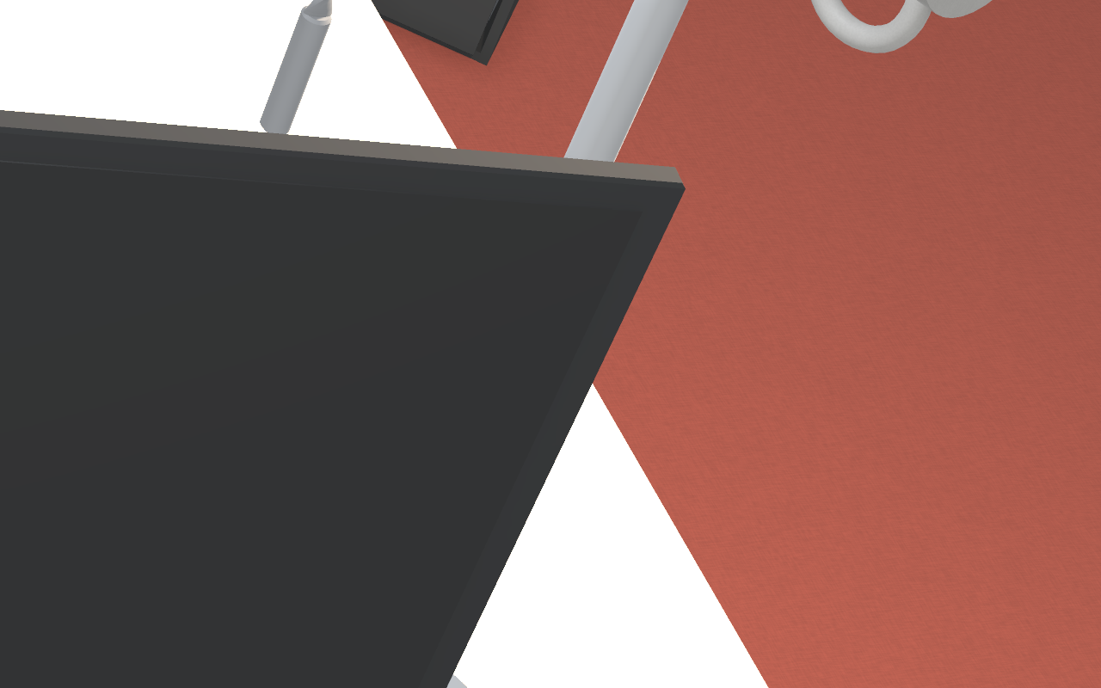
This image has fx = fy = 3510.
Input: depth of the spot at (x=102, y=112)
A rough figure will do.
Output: 1.6 metres
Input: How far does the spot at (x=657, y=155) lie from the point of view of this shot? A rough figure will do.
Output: 3.4 metres
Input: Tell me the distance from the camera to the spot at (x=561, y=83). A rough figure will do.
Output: 3.4 metres
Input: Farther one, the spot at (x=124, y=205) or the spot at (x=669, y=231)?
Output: the spot at (x=669, y=231)
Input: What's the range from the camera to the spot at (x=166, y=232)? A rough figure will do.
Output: 0.8 metres
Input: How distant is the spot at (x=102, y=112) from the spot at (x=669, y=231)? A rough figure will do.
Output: 1.7 metres
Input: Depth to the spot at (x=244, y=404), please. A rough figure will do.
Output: 0.9 metres
